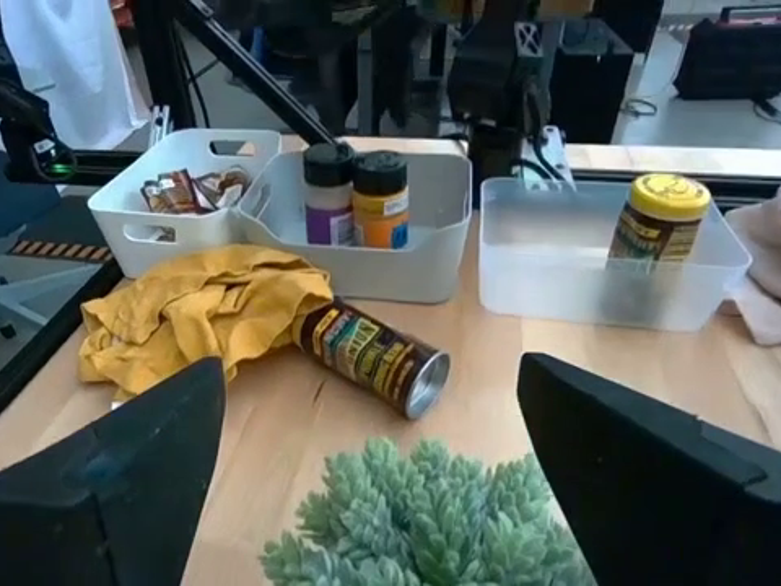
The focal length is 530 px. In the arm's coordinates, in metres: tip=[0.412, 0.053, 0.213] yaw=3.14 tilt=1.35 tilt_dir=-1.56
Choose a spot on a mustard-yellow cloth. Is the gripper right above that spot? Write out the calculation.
Mustard-yellow cloth: pixel (205, 318)
Spot straight below the gripper: below the image
Error right in the image ≈ -0.097 m
Error up in the image ≈ 0.223 m
Image right, in the arm's axes = (cos(yaw), sin(yaw)) = (cos(3.14), sin(3.14)) = (-1.000, 0.002)
Image up, in the arm's axes = (-sin(yaw), cos(yaw)) = (-0.002, -1.000)
Move = error right × image right + error up × image up = -0.097 × (-1.000, 0.002) + 0.223 × (-0.002, -1.000) = (0.097, -0.223) m
Goal = tip + move = (0.412, 0.053) + (0.097, -0.223) = (0.509, -0.170) m
Length of the move = √(0.097² + (-0.223)²) = 0.243 m
Lined up (within 0.02 m)? 0.243 ≥ 0.02, so no
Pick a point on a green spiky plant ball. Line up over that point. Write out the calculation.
Green spiky plant ball: pixel (425, 513)
Spot straight below the gripper: below the image
Error right in the image ≈ 0.018 m
Error up in the image ≈ 0.017 m
Image right, in the arm's axes = (cos(yaw), sin(yaw)) = (cos(3.14), sin(3.14)) = (-1.000, 0.002)
Image up, in the arm's axes = (-sin(yaw), cos(yaw)) = (-0.002, -1.000)
Move = error right × image right + error up × image up = 0.018 × (-1.000, 0.002) + 0.017 × (-0.002, -1.000) = (-0.018, -0.017) m
Goal = tip + move = (0.412, 0.053) + (-0.018, -0.017) = (0.394, 0.036) m
Length of the move = √((-0.018)² + (-0.017)²) = 0.025 m
Lined up already (within 0.02 m)? 0.025 ≥ 0.02, so no
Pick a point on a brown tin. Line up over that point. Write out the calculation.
Brown tin: pixel (371, 358)
Spot straight below the gripper: below the image
Error right in the image ≈ 0.018 m
Error up in the image ≈ 0.193 m
Image right, in the arm's axes = (cos(yaw), sin(yaw)) = (cos(3.14), sin(3.14)) = (-1.000, 0.002)
Image up, in the arm's axes = (-sin(yaw), cos(yaw)) = (-0.002, -1.000)
Move = error right × image right + error up × image up = 0.018 × (-1.000, 0.002) + 0.193 × (-0.002, -1.000) = (-0.018, -0.193) m
Goal = tip + move = (0.412, 0.053) + (-0.018, -0.193) = (0.394, -0.140) m
Length of the move = √((-0.018)² + (-0.193)²) = 0.194 m
Lined up already (within 0.02 m)? 0.194 ≥ 0.02, so no
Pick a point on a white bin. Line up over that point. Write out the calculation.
White bin: pixel (425, 259)
Spot straight below the gripper: below the image
Error right in the image ≈ 0.069 m
Error up in the image ≈ 0.291 m
Image right, in the arm's axes = (cos(yaw), sin(yaw)) = (cos(3.14), sin(3.14)) = (-1.000, 0.002)
Image up, in the arm's axes = (-sin(yaw), cos(yaw)) = (-0.002, -1.000)
Move = error right × image right + error up × image up = 0.069 × (-1.000, 0.002) + 0.291 × (-0.002, -1.000) = (-0.070, -0.291) m
Goal = tip + move = (0.412, 0.053) + (-0.070, -0.291) = (0.342, -0.238) m
Length of the move = √((-0.070)² + (-0.291)²) = 0.299 m
Lined up already (within 0.02 m)? 0.299 ≥ 0.02, so no
